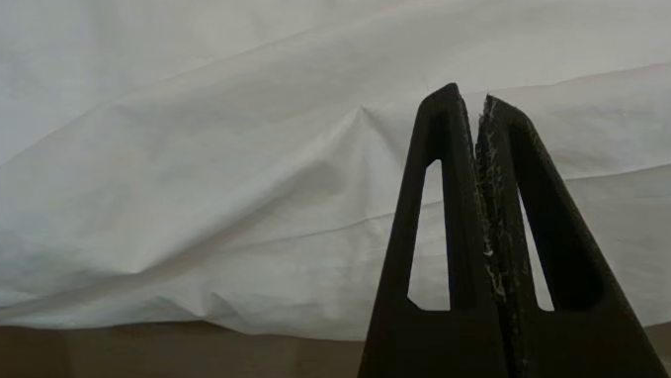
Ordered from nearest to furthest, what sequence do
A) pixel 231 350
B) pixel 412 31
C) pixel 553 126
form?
pixel 553 126 → pixel 412 31 → pixel 231 350

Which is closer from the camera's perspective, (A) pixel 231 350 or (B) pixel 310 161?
(B) pixel 310 161

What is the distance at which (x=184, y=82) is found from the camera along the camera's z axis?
292 mm

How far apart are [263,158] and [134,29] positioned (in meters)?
0.098

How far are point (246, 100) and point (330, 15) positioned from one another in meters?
0.061

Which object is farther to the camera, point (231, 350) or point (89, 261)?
point (231, 350)

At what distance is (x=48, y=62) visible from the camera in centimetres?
33.4

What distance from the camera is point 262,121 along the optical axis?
0.294 metres

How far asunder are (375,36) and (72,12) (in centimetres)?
15.6

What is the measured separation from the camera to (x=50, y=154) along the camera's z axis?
0.292 m

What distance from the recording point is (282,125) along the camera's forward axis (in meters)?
0.294

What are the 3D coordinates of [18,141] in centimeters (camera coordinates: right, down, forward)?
(-15.1, -2.3, 33.0)

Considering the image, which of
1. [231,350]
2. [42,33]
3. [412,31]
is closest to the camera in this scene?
[412,31]

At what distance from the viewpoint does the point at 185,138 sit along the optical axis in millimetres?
295

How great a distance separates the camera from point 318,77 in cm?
29.0

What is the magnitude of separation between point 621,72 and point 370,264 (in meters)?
0.139

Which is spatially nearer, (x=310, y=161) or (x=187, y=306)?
(x=310, y=161)

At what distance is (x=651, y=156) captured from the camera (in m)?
0.227

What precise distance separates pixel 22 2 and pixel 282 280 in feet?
0.625

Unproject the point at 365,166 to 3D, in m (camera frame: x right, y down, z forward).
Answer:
(0.014, -0.010, 0.296)

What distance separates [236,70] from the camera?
0.291 m

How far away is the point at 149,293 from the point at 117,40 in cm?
12.6

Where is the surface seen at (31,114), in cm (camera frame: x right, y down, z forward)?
(-14.6, -3.7, 33.2)
